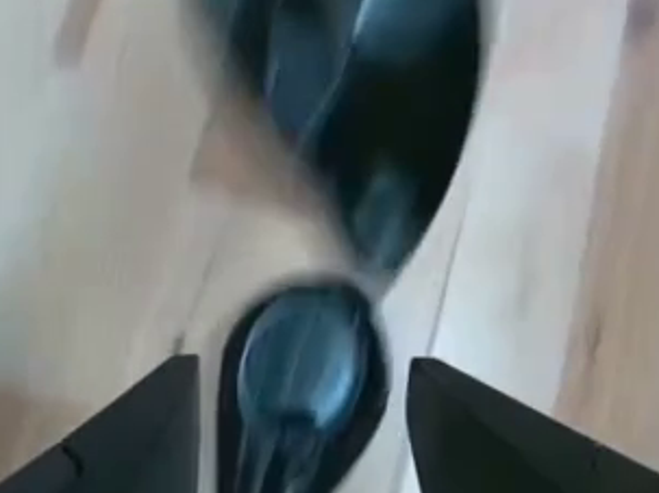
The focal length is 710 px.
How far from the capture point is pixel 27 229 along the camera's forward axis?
0.664ft

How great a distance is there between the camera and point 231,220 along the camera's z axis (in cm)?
22.0

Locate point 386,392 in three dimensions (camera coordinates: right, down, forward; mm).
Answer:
(16, 44, 216)

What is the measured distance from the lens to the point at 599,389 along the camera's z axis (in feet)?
0.787

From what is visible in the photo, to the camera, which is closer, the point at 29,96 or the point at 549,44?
the point at 29,96

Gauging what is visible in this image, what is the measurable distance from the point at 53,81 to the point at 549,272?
0.172 m

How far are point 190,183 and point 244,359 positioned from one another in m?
0.058

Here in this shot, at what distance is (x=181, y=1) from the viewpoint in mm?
231

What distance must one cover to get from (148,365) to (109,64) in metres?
0.097

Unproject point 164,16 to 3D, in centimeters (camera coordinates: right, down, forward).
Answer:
(-5.5, -7.6, 22.8)

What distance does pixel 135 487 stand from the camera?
0.214 ft

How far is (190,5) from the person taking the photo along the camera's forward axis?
231 mm

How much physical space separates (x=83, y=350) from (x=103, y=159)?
5.9 centimetres

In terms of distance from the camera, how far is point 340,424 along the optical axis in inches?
8.08

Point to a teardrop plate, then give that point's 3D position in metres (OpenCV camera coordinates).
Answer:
(290, 392), at (-0.012, 0.042, 0.203)

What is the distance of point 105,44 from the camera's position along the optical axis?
0.725ft

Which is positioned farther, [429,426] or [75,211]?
[75,211]

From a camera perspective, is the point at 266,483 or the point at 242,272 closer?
the point at 266,483
